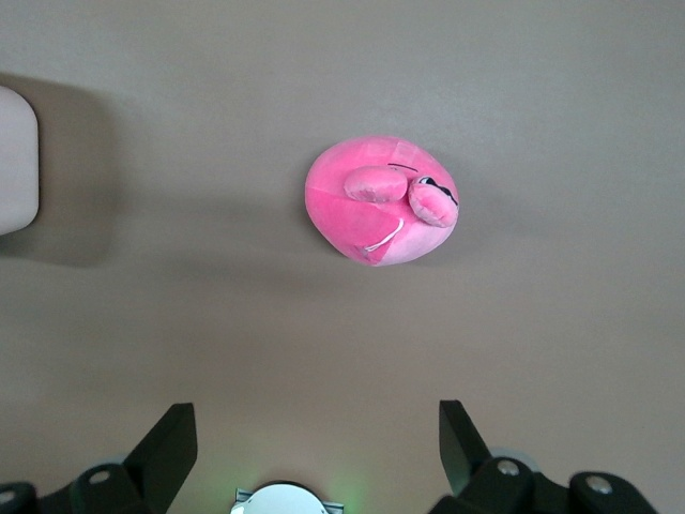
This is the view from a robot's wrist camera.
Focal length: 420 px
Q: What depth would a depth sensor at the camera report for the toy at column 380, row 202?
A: 16.8 in
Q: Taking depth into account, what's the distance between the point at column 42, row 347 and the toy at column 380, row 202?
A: 23.8 in
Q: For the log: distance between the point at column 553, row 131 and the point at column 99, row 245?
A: 26.1 in
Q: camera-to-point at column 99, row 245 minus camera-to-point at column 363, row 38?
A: 3.3 in
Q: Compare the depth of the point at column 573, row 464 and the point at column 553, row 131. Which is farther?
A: the point at column 573, row 464
